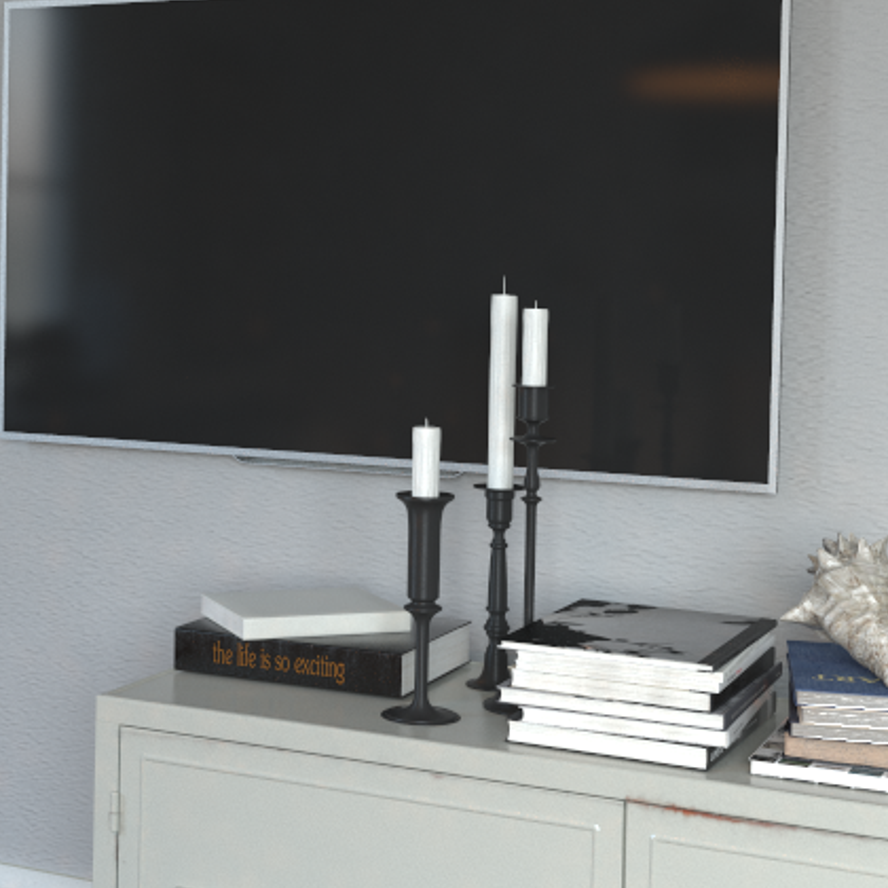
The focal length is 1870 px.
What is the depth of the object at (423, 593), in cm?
192.7
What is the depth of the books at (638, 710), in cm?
190.1
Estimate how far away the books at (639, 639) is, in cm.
189.3
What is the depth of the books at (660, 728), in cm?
188.9
